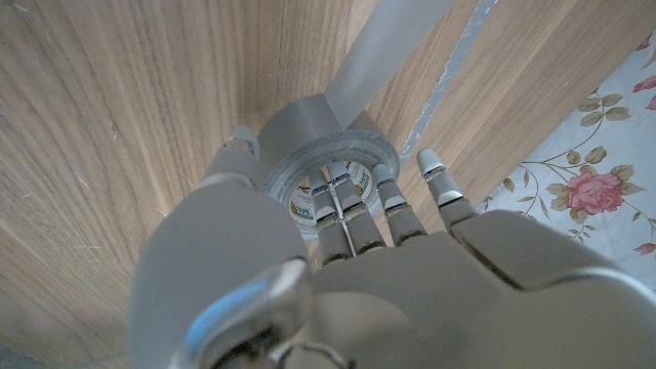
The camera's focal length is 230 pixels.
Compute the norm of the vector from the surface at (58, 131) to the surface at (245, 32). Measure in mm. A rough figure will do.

134 mm.

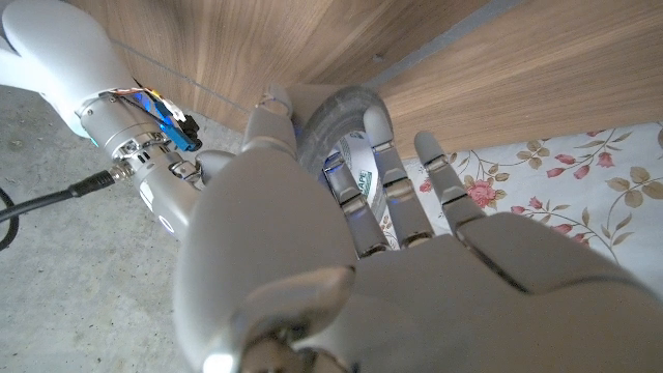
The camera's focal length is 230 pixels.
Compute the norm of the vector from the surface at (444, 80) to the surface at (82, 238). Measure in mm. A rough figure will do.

929 mm.

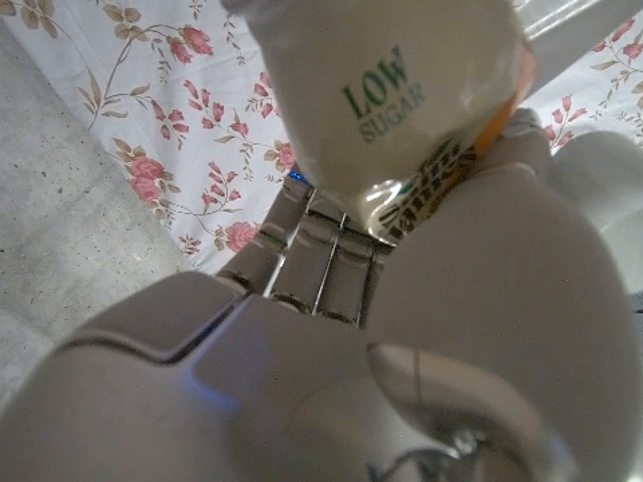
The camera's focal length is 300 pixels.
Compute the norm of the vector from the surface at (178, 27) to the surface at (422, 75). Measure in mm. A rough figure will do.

474 mm.

